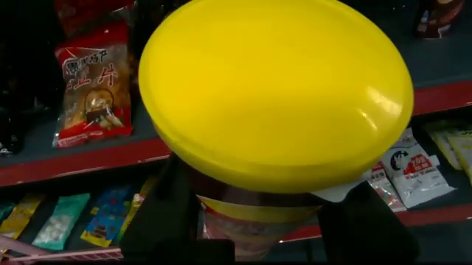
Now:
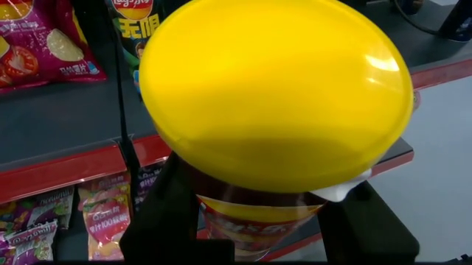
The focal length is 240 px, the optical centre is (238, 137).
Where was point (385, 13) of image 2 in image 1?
out of view
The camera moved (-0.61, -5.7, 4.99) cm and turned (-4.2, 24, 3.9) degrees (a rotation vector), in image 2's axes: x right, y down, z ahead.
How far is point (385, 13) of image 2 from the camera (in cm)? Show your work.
Same point in image 1: out of view, so can't triangulate
Estimated depth ≈ 64.1 cm
